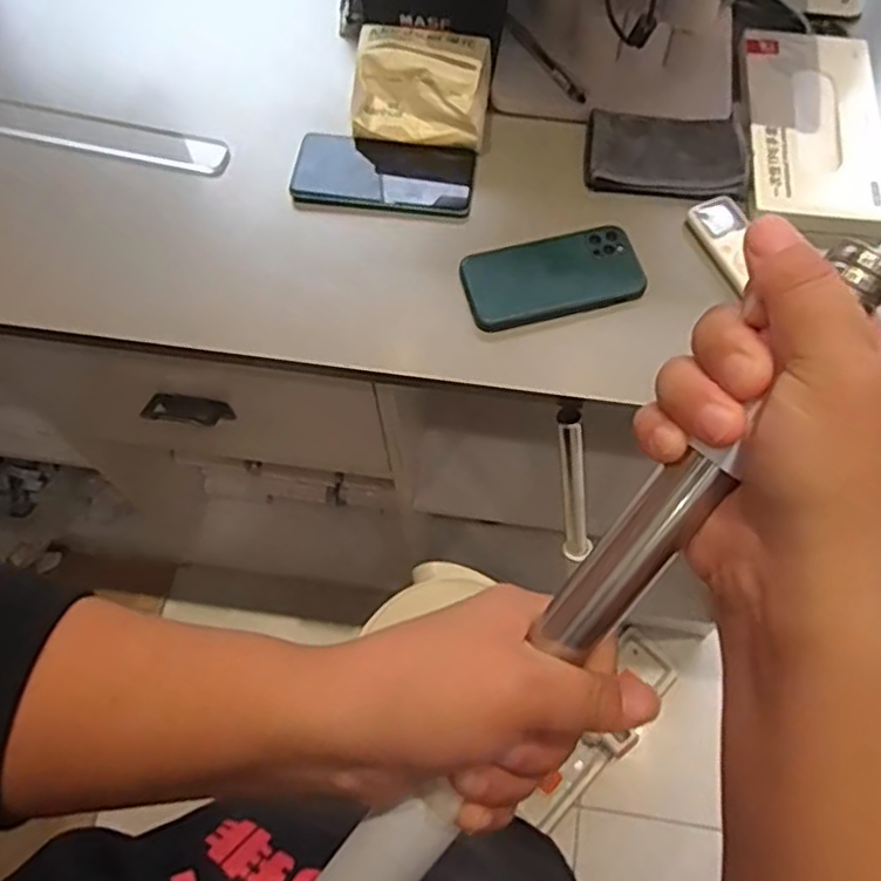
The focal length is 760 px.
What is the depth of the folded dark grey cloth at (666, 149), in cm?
68.9
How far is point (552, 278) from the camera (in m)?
0.643
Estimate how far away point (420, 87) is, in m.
0.670
